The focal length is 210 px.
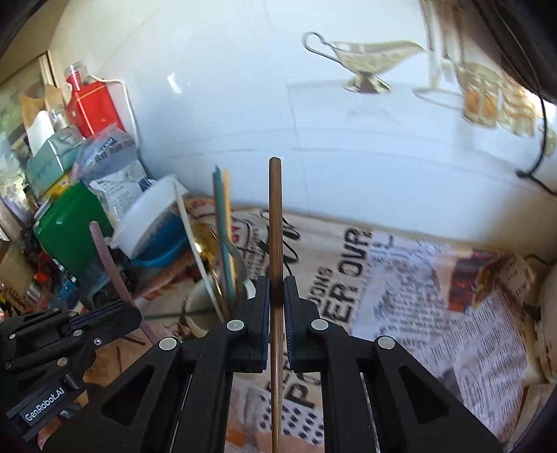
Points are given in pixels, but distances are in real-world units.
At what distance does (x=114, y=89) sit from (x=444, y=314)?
2.511ft

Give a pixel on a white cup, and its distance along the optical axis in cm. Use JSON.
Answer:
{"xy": [195, 303], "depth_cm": 24.7}

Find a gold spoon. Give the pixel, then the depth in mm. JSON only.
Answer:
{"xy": [205, 244], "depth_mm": 250}

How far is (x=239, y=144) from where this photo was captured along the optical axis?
1.052 feet

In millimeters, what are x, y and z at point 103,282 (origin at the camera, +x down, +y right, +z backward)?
(109, -353, -339)

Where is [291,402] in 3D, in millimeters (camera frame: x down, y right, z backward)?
(218, 24, -206)

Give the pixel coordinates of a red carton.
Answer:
[94,108]

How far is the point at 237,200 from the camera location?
1.381ft

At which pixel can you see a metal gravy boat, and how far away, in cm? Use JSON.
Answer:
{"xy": [366, 59], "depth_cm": 15.9}

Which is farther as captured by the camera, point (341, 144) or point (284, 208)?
point (284, 208)

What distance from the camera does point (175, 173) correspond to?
0.442 m

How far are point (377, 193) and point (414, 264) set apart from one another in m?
0.141

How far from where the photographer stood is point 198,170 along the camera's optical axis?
404 millimetres

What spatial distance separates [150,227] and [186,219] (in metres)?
0.125

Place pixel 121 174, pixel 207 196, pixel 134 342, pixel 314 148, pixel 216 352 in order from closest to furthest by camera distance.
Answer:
pixel 216 352, pixel 314 148, pixel 134 342, pixel 121 174, pixel 207 196

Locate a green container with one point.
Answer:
(70, 227)

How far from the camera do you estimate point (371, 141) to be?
0.230 metres

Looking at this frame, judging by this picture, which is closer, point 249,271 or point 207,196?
point 249,271

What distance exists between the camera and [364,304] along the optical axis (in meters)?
0.280

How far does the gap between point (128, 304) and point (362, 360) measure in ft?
0.452

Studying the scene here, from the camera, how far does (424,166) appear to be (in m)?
0.214

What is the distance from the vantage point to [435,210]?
0.805 ft
